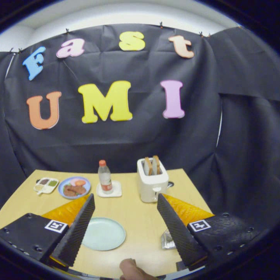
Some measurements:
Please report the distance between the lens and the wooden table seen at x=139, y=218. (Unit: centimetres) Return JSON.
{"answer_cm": 45.2}

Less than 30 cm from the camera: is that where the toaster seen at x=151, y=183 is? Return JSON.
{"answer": false}

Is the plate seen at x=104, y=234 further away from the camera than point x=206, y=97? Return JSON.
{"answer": false}

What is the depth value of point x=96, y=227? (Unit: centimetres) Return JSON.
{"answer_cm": 36.9}

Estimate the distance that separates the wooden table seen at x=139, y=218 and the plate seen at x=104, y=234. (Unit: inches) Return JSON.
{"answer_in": 7.1}

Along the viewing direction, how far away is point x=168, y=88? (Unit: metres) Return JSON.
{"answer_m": 0.788}

